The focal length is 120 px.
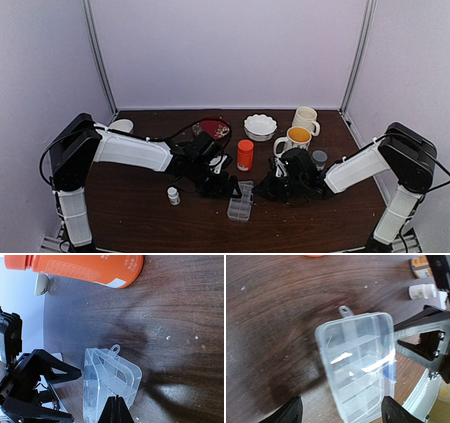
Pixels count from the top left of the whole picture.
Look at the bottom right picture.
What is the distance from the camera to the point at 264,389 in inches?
3.36

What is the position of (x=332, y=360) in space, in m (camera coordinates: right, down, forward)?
(-0.007, 0.015, 0.100)

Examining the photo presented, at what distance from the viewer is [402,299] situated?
0.176m

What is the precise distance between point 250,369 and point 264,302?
0.188 ft

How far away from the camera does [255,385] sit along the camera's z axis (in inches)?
3.16

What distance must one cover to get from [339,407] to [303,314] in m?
0.099

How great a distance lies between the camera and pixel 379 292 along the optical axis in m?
0.144

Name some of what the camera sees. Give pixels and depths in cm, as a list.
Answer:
- dark table (278, 325): 8.8 cm
- small white bottle (422, 291): 16.4 cm
- cells (348, 346): 10.2 cm
- organizer (357, 363): 10.9 cm

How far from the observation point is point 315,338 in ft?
0.349

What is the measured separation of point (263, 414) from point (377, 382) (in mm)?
125

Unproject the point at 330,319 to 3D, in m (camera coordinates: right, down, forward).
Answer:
(-0.011, -0.022, 0.112)

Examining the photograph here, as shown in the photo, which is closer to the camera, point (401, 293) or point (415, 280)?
point (401, 293)

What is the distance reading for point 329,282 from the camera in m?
0.106

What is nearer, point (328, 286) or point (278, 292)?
point (278, 292)

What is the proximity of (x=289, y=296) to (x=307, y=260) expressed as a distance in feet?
0.134

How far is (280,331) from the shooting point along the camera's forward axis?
8.9cm

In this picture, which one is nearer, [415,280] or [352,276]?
[352,276]

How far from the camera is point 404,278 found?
17.9 cm
